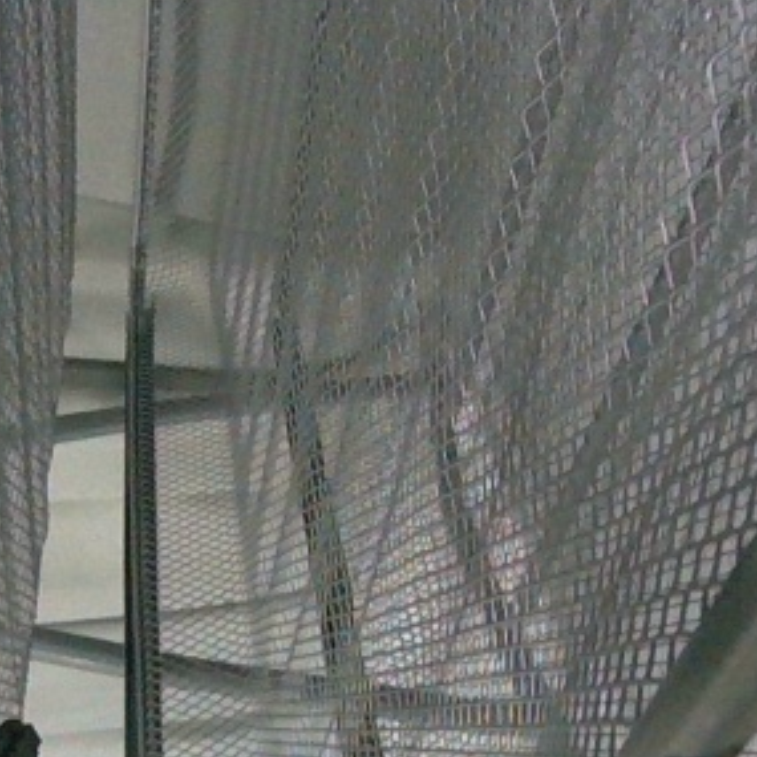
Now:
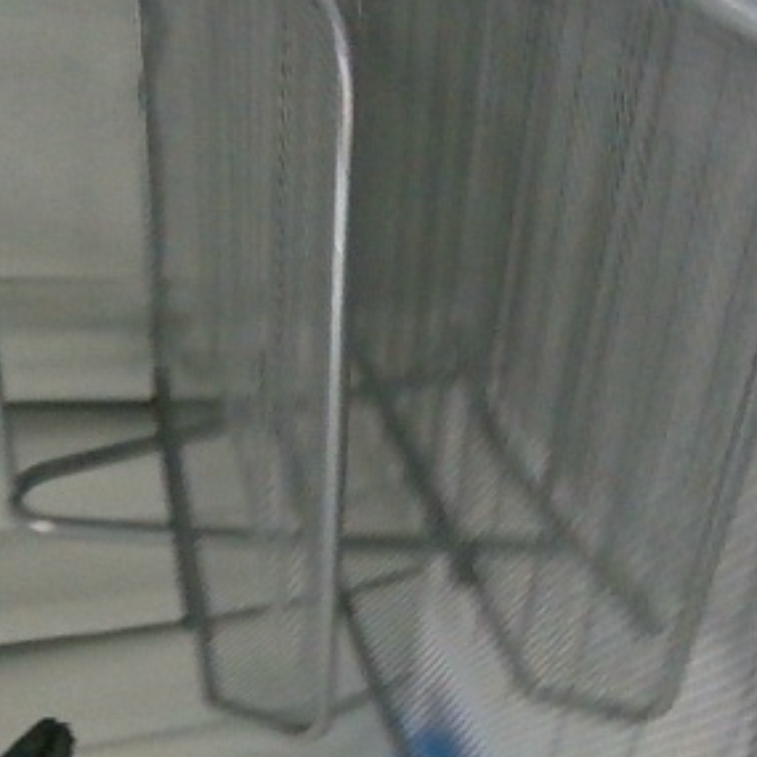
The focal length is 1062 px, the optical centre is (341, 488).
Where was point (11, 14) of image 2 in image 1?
out of view
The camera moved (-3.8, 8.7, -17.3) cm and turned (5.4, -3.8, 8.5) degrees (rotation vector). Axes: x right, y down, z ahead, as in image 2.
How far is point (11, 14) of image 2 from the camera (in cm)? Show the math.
Match in image 1: out of view, so can't triangulate
Estimated depth ≈ 47.2 cm
